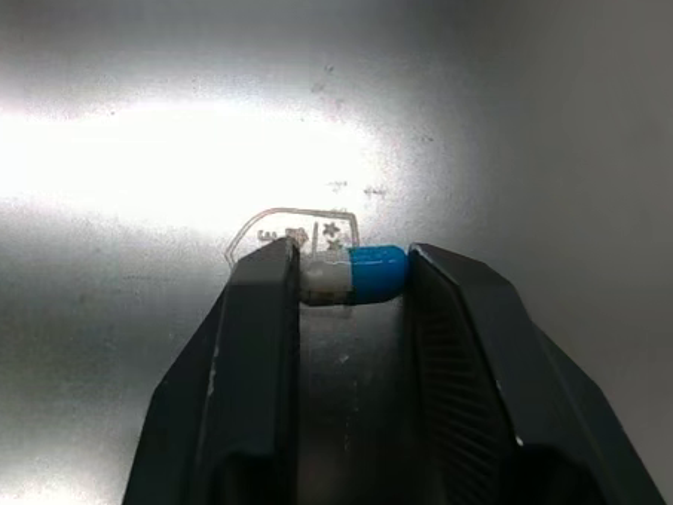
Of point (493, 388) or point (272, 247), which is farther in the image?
point (272, 247)

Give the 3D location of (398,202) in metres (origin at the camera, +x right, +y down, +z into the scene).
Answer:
(0.012, -0.010, 0.112)

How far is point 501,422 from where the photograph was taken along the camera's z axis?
6.2cm

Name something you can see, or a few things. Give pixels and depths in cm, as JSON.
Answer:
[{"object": "blue-white capsule", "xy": [357, 274], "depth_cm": 9.6}]

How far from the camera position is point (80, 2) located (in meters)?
0.115

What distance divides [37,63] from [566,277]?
0.365 ft

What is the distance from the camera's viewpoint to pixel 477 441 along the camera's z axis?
0.223ft

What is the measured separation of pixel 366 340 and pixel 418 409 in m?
0.014

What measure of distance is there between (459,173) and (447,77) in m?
0.021

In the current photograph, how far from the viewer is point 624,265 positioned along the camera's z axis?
0.368ft

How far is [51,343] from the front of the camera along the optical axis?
0.097 m

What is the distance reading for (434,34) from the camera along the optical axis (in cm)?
12.1

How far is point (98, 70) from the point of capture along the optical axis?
11.2cm

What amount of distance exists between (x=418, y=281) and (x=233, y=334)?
35 mm

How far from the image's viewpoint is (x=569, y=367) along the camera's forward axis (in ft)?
0.225

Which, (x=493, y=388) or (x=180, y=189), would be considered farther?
(x=180, y=189)

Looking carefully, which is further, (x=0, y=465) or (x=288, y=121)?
(x=288, y=121)

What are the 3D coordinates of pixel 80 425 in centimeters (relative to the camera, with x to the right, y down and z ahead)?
(-4.2, 2.9, 9.5)
